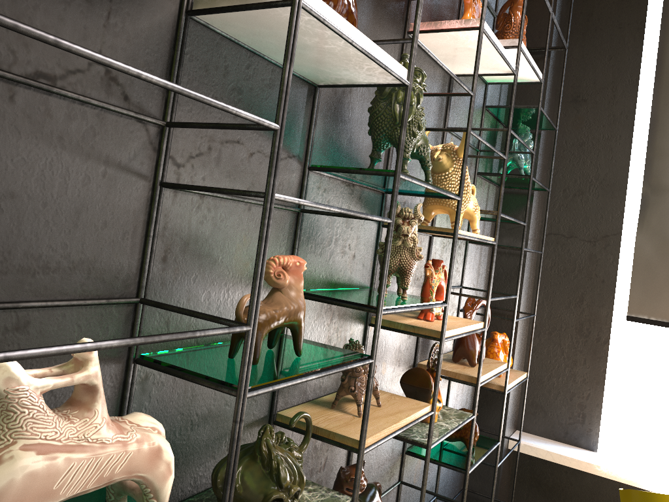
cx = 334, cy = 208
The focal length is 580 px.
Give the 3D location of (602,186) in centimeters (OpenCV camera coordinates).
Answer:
(153, -13, 330)

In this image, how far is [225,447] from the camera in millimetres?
1359

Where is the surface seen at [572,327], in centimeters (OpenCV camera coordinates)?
(136, 68, 330)

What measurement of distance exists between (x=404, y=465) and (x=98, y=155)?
6.26 feet

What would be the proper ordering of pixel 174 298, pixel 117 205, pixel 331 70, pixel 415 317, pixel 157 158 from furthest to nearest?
1. pixel 415 317
2. pixel 331 70
3. pixel 174 298
4. pixel 157 158
5. pixel 117 205

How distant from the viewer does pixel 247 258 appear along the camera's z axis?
1.36 m

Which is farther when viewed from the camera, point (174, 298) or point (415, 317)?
point (415, 317)

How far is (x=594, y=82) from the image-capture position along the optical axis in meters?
3.38

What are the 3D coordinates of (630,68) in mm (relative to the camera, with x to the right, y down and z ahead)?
(1686, -799, 3296)

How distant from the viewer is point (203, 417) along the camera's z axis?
1.28 m

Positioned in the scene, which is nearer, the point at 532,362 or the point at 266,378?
the point at 266,378

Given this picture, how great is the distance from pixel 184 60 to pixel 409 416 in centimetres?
114

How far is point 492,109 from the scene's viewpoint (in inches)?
114

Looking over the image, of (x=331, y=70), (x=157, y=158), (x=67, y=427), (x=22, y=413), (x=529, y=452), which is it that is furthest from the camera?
(x=529, y=452)

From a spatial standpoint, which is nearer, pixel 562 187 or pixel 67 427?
pixel 67 427

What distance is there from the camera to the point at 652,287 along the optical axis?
313cm

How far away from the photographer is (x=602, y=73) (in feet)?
11.0

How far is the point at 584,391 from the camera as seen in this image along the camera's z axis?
324 centimetres

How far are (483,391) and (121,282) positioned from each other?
2.64 metres

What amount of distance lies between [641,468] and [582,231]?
127cm

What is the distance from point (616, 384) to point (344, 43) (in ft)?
10.2

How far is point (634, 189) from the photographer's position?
3.47m

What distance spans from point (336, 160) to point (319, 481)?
98 centimetres
